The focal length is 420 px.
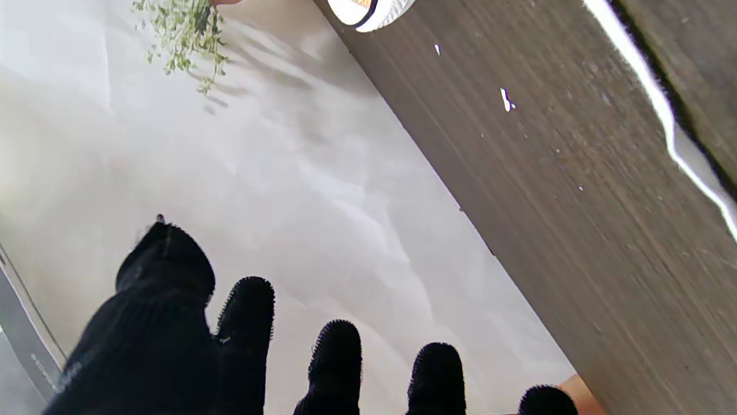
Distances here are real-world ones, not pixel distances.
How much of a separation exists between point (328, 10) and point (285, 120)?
5.41 inches

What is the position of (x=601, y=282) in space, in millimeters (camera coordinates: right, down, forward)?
(157, 52, 309)

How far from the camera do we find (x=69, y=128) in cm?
52.0

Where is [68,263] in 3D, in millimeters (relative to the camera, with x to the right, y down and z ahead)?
(-410, 76, 512)

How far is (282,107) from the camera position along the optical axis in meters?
0.52

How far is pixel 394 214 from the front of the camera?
0.52 metres

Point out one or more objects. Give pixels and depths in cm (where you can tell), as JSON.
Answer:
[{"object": "toe cap", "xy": [350, 8], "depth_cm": 26.6}, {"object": "lace", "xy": [672, 139]}]

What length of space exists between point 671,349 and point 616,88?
18.2 cm

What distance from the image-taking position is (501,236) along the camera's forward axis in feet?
1.45

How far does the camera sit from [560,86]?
0.719 feet

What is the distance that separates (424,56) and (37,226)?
547mm

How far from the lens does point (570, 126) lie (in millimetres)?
232

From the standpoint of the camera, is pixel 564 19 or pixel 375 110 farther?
pixel 375 110

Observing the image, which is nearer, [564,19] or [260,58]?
[564,19]

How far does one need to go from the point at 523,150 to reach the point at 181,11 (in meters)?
0.47

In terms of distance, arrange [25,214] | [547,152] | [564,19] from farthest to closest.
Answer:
[25,214], [547,152], [564,19]

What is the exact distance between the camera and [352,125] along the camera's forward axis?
52.0 centimetres

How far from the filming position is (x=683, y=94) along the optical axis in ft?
0.53
